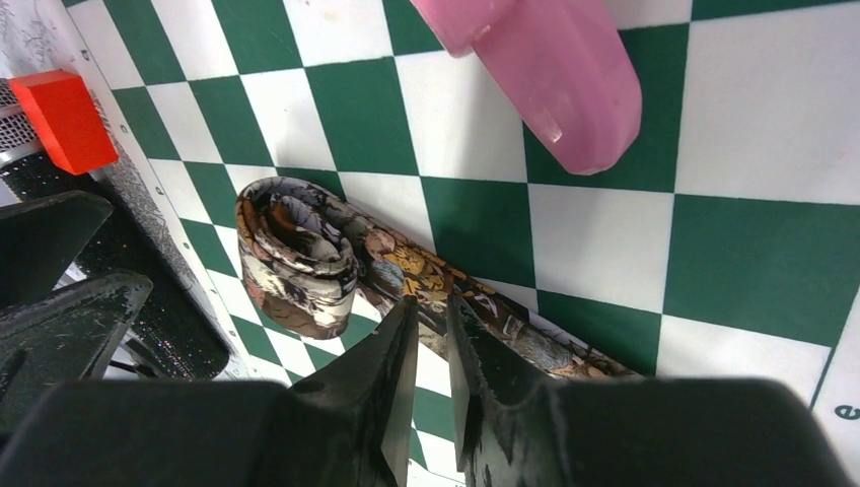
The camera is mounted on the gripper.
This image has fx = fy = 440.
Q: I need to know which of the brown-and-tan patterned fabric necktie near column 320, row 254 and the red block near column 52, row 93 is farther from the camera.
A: the red block
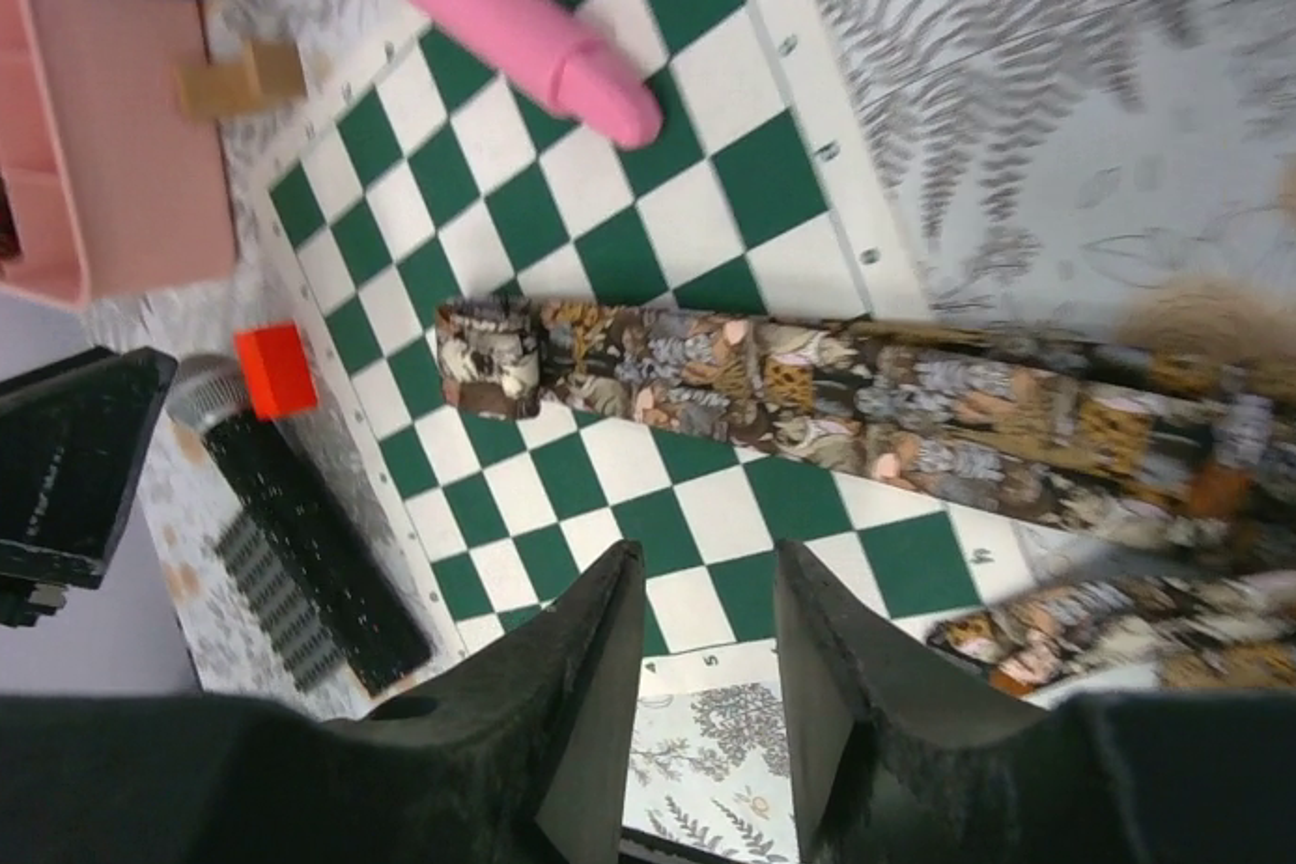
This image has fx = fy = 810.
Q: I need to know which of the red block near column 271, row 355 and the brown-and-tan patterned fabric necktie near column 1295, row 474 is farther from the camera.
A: the red block
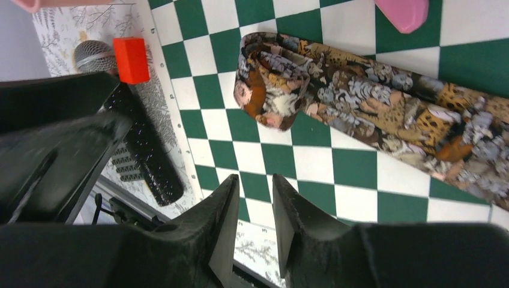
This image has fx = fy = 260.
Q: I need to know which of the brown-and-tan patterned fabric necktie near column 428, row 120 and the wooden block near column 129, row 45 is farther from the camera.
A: the wooden block
